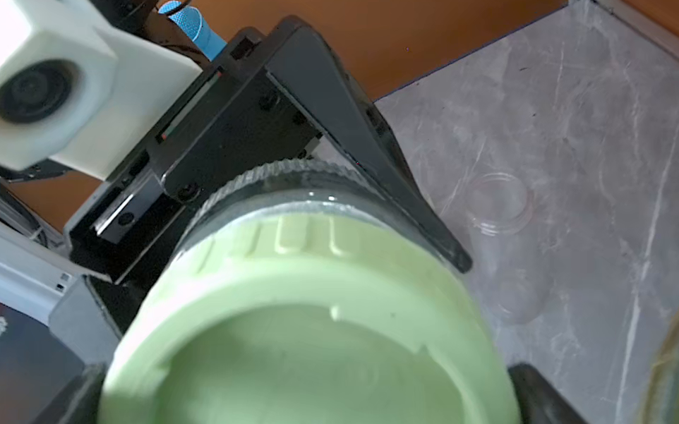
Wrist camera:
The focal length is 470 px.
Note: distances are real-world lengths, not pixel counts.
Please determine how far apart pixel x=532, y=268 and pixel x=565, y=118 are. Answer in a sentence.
Going straight from pixel x=532, y=268 to pixel x=565, y=118 covers 0.209 meters.

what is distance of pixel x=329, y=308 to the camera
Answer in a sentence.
From the viewpoint of this photo, pixel x=329, y=308 is 0.087 meters away.

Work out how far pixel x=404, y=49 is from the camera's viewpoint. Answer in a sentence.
The depth at pixel x=404, y=49 is 0.765 meters.

